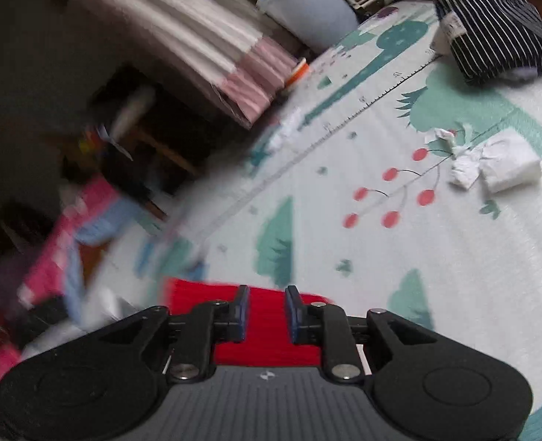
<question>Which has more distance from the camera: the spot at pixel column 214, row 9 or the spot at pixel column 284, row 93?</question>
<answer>The spot at pixel column 284, row 93 sits farther back.</answer>
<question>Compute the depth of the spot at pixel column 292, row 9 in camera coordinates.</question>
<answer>Depth: 85.7 centimeters.</answer>
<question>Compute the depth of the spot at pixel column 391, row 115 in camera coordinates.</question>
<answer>About 41.7 centimeters from the camera.</answer>
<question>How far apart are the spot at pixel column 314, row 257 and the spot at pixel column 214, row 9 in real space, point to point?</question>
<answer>Roughly 87.0 centimeters.</answer>
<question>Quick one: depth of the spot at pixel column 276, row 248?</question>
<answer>The depth is 45.9 centimeters.</answer>
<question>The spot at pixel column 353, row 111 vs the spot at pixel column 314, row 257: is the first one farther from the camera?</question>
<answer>Yep.</answer>
